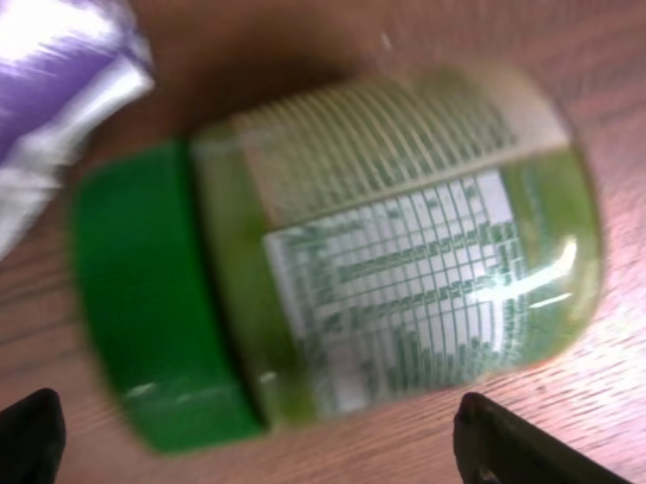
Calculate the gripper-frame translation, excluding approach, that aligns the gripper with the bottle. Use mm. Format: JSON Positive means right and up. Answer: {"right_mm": 13, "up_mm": 42}
